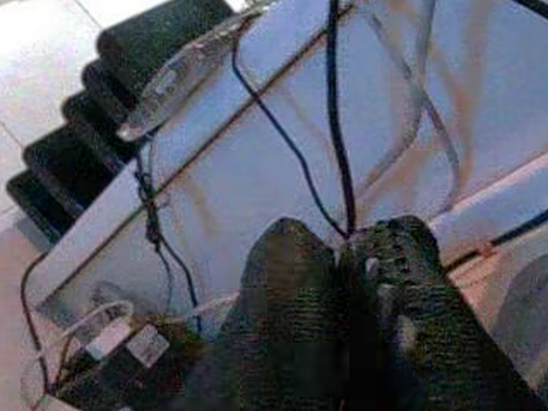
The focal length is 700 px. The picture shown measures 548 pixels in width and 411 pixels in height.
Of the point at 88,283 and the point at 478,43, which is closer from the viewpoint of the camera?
the point at 478,43

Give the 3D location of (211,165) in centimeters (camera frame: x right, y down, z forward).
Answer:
(-5.3, -3.4, 58.6)

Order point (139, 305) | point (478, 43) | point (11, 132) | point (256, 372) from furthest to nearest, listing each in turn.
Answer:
point (11, 132), point (139, 305), point (478, 43), point (256, 372)

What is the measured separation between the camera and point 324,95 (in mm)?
477

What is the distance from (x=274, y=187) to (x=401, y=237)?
1.537 ft

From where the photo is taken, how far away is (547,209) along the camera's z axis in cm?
44.2

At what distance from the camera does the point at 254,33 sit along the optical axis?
1.572 feet

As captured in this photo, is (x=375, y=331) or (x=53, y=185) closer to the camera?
(x=375, y=331)

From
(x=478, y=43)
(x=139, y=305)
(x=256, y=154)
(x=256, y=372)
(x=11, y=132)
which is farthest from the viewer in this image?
(x=11, y=132)

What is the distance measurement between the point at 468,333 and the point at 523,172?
40.9 centimetres

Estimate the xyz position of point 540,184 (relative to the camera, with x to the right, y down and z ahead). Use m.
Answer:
(0.173, -0.014, 0.442)

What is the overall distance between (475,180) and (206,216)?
0.257 meters

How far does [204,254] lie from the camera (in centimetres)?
66.4

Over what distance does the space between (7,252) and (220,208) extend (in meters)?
0.414

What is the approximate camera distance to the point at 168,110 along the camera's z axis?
53.7 centimetres

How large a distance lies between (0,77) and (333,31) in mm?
726

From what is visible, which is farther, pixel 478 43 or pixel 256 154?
pixel 256 154

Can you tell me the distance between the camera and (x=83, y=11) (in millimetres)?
1114

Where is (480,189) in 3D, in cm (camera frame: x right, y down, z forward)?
(14.3, -1.1, 47.5)

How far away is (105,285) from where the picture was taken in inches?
31.39

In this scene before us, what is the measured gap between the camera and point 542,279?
15.41 inches

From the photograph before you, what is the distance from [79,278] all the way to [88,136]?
0.179 meters

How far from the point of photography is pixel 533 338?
355 millimetres
